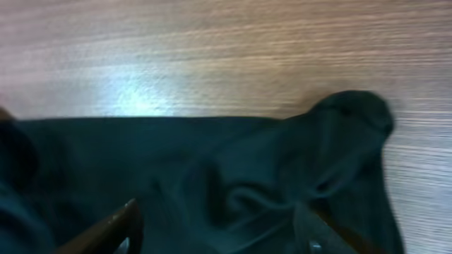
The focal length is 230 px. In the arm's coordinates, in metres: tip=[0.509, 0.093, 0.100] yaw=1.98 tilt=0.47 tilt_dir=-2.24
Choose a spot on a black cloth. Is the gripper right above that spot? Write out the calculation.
Black cloth: pixel (233, 179)
Spot straight below the gripper: (252, 165)
Error right in the picture ≈ -0.017 m
Error up in the picture ≈ -0.013 m
Picture right, in the arm's axes = (cos(yaw), sin(yaw)) = (cos(1.98), sin(1.98)) = (-0.398, 0.917)
Picture up, in the arm's axes = (-sin(yaw), cos(yaw)) = (-0.917, -0.398)
Move = error right · picture right + error up · picture up = -0.017 · (-0.398, 0.917) + (-0.013) · (-0.917, -0.398) = (0.019, -0.010) m
Target = tip + move = (0.509, 0.093) + (0.019, -0.010) = (0.528, 0.083) m
Distance to move = √(0.019² + (-0.010)²) = 0.021 m
Lined up (within 0.02 m)? 0.021 ≥ 0.02, so no
